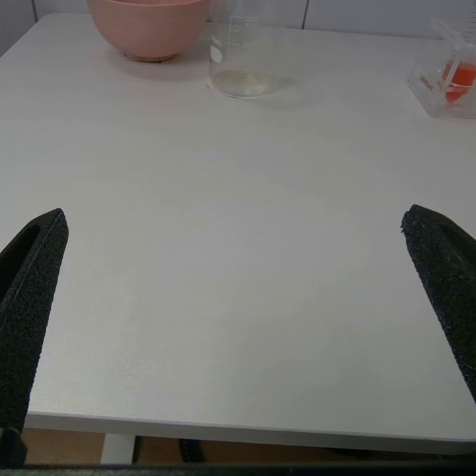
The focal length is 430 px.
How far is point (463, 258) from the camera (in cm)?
9.5
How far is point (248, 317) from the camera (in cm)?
25.8
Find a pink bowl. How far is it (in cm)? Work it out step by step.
Position in the image: (151, 28)
Edge pixels: (98, 30), (201, 30)
Span in the image = 201 − 98 = 103 px
True span ≈ 11.6 cm
Depth = focal length × true span ÷ span in the image = 430 × 11.6 ÷ 103 = 48.4 cm
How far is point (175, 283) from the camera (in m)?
0.27
